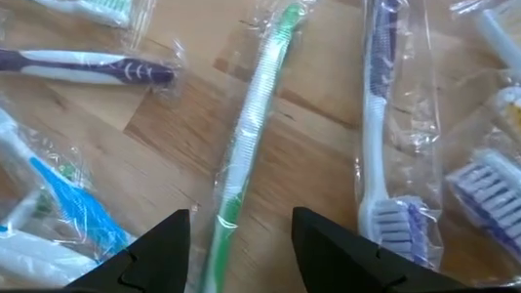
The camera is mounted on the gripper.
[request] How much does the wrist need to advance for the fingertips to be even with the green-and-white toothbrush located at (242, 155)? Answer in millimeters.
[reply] 19
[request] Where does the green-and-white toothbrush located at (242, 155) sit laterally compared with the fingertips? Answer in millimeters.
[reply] left by 1
